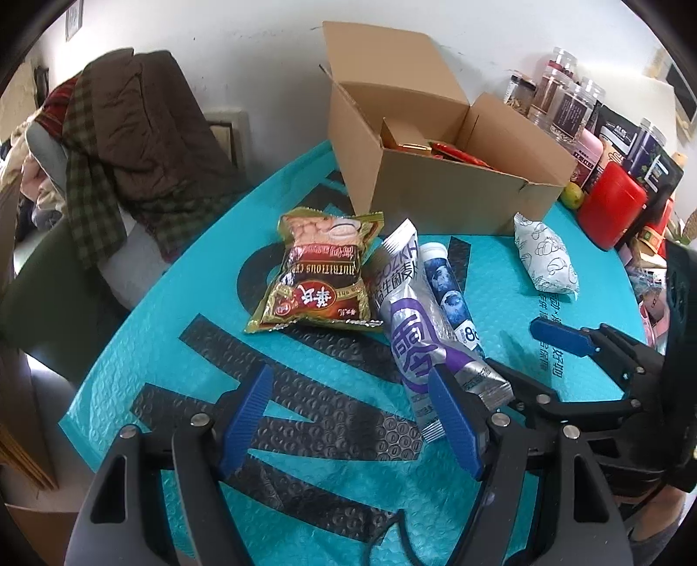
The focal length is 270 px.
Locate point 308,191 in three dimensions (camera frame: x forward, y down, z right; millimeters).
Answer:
(262, -107, -40)

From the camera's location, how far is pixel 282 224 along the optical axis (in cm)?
19.2

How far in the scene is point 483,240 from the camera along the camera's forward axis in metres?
0.259

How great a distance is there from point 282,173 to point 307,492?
0.295m

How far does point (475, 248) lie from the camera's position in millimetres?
248

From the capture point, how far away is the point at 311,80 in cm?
52.8

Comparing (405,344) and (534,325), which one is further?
(534,325)

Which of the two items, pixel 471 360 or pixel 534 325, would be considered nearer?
pixel 471 360

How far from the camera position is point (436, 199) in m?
0.206

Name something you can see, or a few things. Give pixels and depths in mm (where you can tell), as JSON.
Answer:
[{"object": "gold-red cereal bag", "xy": [317, 278], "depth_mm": 167}, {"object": "teal bubble-wrap mat", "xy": [183, 348], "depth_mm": 151}, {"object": "open cardboard box", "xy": [448, 191], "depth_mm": 199}, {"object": "silver-purple packet", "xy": [414, 322], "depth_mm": 138}, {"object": "red container", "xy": [610, 204]}, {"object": "white pouch", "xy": [544, 257], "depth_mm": 212}]

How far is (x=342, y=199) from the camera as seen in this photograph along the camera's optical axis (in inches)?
10.31

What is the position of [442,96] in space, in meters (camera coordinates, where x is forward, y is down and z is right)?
(0.317, -0.312, 0.150)

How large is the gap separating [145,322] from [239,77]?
789 mm

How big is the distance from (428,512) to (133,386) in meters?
0.203

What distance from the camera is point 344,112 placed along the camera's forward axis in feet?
0.785

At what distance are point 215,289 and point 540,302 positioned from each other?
0.298 m

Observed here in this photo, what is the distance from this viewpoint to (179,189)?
0.553 m

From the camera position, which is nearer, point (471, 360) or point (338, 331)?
point (471, 360)
